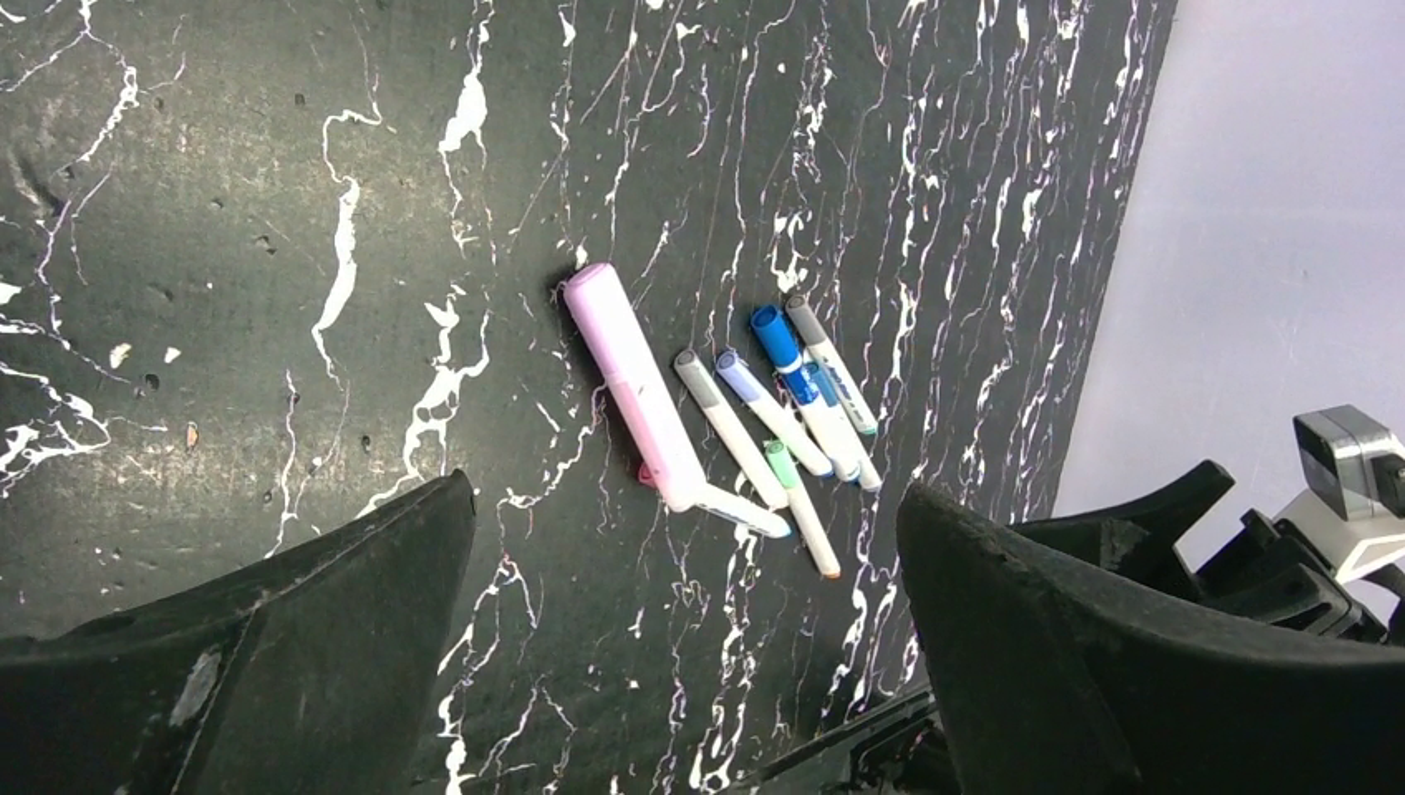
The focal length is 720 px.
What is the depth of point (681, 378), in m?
0.340
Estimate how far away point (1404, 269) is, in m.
0.619
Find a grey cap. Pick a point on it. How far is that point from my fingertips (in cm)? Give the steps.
Where the fingertips would meet: at (680, 495), depth ~ 14.9 cm
Grey cap: at (797, 307), depth ~ 38.1 cm
Ahead = object depth - fingertip depth = 38.1 - 14.9 = 23.2 cm
Right of the fingertips ~ 5.9 cm
Down from the fingertips ~ -7.0 cm
Distance = sqrt(ahead**2 + right**2 + down**2) = sqrt(23.2**2 + 5.9**2 + (-7.0)**2) = 24.9 cm
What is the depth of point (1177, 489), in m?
0.393
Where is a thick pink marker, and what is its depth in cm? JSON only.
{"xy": [597, 298], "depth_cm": 27.7}
